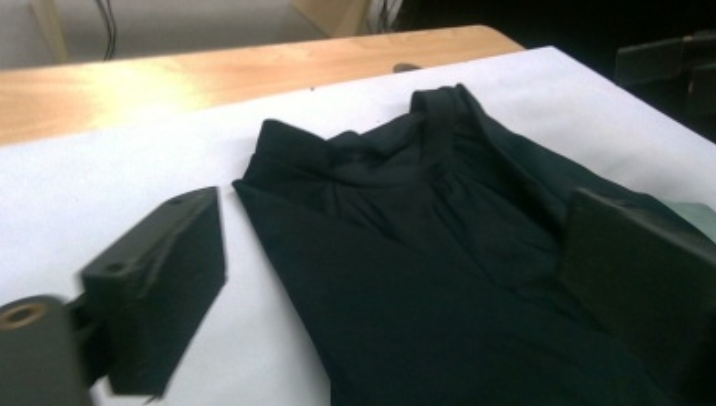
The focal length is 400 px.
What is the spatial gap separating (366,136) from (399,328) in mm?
147

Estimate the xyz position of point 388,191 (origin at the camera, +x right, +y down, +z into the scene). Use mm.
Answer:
(17, -7, 227)

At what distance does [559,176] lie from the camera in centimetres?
26.5

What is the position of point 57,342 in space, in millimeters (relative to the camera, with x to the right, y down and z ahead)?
(-39, 18, 49)

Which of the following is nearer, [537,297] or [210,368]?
[210,368]

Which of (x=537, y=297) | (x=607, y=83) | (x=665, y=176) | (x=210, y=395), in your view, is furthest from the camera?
(x=607, y=83)

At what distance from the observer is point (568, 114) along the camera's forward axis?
39.5 centimetres

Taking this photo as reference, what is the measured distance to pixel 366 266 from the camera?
17.2cm

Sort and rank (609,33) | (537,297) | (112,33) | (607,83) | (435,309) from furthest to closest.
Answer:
1. (112,33)
2. (609,33)
3. (607,83)
4. (537,297)
5. (435,309)

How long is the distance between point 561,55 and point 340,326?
0.52 meters

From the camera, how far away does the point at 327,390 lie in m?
0.15

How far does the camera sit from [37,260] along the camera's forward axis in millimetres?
156

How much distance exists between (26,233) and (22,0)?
1.94 metres

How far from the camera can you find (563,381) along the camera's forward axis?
0.15 metres

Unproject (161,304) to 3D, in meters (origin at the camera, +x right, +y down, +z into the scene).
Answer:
(-0.033, 0.017, 0.065)

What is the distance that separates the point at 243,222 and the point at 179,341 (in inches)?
5.09

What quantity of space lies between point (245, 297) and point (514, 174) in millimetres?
182

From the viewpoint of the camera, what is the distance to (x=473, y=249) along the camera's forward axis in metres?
0.22

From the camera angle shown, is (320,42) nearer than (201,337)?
No

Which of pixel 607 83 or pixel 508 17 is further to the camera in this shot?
pixel 508 17

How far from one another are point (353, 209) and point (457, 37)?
16.03 inches

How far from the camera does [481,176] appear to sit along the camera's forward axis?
0.878 ft

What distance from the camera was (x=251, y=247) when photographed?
0.618 ft
